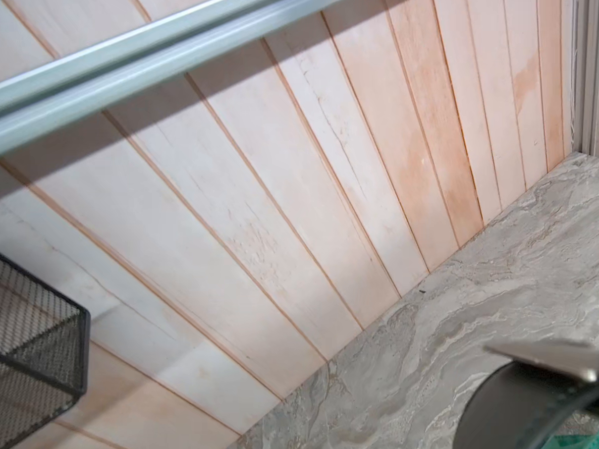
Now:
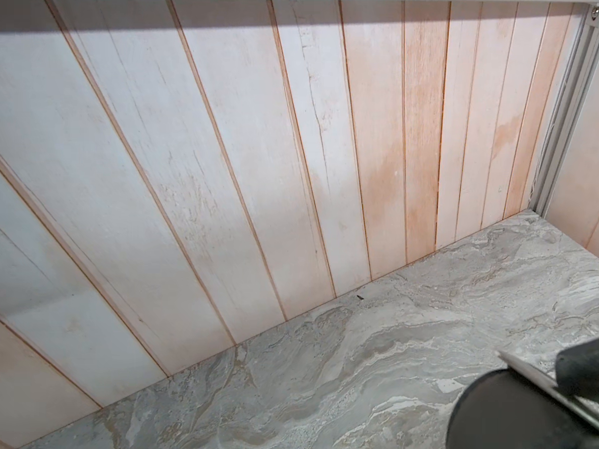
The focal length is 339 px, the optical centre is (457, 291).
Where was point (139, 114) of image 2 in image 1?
[196, 184]
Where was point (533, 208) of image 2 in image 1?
[579, 149]
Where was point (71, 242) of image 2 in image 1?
[181, 305]
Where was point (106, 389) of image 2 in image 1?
[240, 420]
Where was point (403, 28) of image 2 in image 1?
[388, 16]
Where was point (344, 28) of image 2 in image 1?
[334, 40]
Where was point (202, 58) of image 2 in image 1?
[228, 117]
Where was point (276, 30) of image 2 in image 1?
[277, 67]
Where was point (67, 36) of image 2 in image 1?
[129, 139]
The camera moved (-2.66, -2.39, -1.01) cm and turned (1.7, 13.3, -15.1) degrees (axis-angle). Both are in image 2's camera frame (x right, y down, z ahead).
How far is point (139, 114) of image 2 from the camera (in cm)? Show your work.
In image 1: (196, 184)
Lens distortion: small, but non-square pixels can throw off triangulation
Estimated depth ≈ 27.8 cm
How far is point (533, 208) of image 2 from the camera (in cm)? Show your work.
In image 1: (579, 149)
Lens distortion: small, but non-square pixels can throw off triangulation
Estimated depth ≈ 74.0 cm
